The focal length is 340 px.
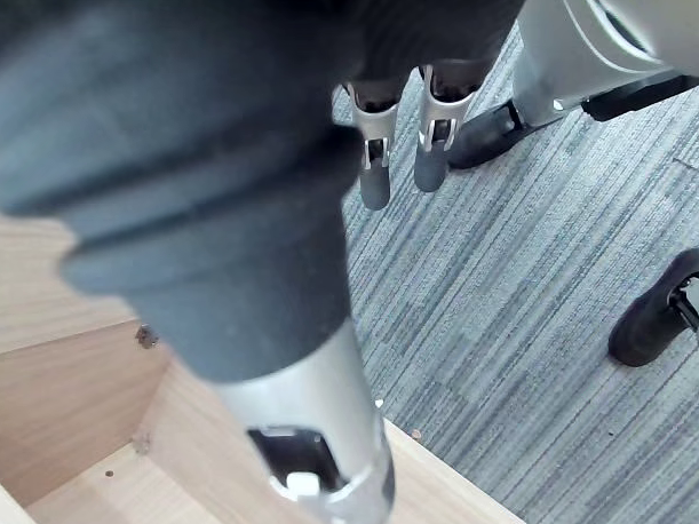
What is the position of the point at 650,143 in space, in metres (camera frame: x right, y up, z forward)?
(0.425, 0.167, 0.497)

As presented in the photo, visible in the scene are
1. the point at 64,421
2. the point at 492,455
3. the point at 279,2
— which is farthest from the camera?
the point at 492,455

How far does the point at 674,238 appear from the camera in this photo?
494 millimetres

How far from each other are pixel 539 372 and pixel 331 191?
0.61m

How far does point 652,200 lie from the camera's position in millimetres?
499

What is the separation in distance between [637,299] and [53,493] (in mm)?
941

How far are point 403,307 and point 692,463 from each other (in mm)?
481

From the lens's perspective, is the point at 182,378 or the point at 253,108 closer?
the point at 253,108

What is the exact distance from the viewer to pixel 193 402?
63.4cm

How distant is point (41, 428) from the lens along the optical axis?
43.0cm

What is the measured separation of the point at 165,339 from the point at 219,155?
0.04 m

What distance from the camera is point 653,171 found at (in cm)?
49.7

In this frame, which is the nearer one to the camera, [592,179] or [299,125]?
[299,125]

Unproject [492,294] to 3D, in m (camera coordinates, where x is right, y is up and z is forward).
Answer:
(0.230, -0.053, 0.560)

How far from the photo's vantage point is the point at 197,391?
2.065 ft

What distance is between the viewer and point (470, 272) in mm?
567

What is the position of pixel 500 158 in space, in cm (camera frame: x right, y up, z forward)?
(23.6, 16.2, 54.9)

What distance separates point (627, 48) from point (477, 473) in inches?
24.22

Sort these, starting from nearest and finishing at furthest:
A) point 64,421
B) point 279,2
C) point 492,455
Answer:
point 279,2 < point 64,421 < point 492,455

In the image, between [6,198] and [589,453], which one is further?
[589,453]

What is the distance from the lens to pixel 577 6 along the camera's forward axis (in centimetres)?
19.4

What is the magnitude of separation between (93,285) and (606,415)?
682 mm

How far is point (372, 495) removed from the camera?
0.09 m
